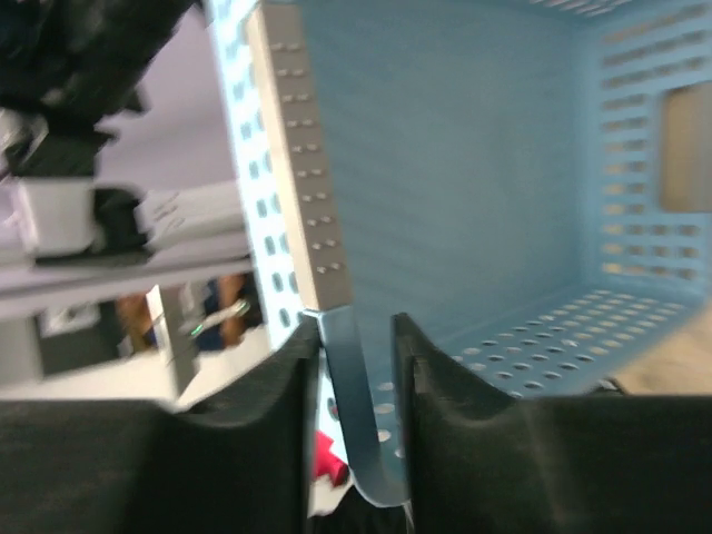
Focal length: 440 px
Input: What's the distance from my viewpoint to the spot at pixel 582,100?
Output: Around 0.305 metres
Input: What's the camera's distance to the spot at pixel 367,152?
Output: Around 0.222 metres
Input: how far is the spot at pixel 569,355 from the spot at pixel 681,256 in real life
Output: Around 0.126 metres
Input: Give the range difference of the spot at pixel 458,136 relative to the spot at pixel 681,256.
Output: Around -0.040 metres
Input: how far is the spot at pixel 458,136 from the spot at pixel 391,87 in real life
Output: Around 0.052 metres
